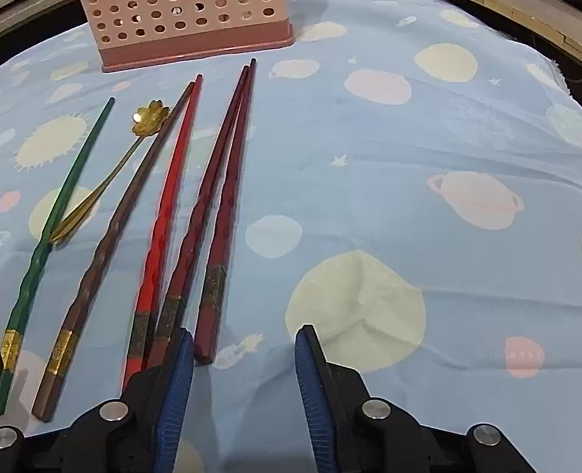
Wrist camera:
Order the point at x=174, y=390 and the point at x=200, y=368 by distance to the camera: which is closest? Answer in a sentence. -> Between the point at x=174, y=390 and the point at x=200, y=368, the one more in the foreground is the point at x=174, y=390.
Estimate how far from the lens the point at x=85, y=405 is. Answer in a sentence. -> The range from the camera to the point at x=85, y=405 is 4.6 inches.
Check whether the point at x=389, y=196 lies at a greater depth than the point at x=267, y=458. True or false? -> True
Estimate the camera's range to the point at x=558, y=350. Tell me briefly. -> The camera depth at the point at x=558, y=350 is 4.7 inches.
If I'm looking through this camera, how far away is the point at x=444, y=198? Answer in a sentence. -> Measured from the camera, the point at x=444, y=198 is 6.9 inches away.
